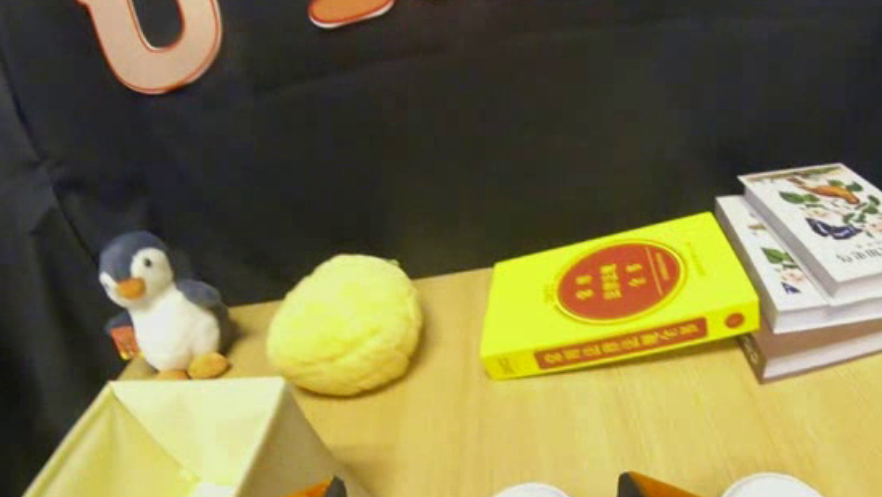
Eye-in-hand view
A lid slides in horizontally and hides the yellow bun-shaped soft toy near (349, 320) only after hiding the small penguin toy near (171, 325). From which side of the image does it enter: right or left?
Left.

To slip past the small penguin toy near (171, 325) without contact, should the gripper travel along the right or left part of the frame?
Right.

